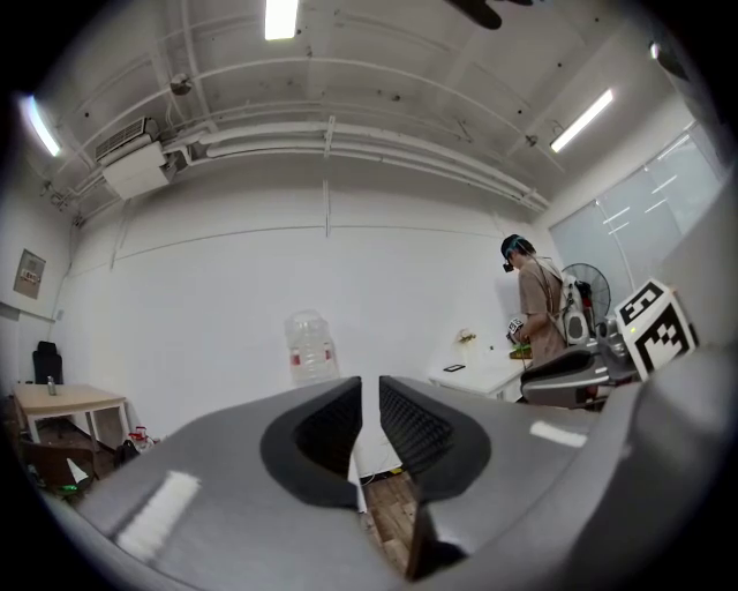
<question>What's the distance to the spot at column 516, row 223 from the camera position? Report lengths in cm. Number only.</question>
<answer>229</answer>
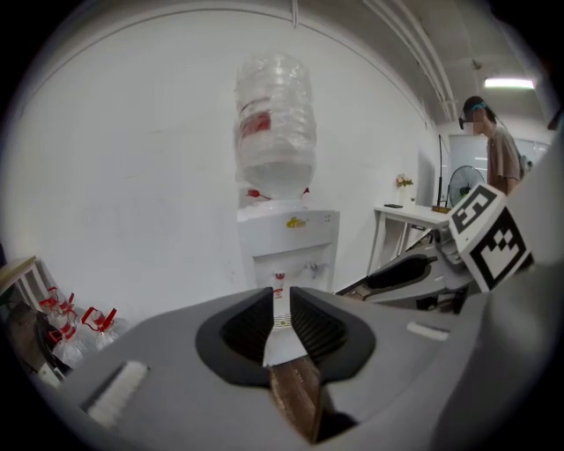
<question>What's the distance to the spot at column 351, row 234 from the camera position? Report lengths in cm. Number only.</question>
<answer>87</answer>
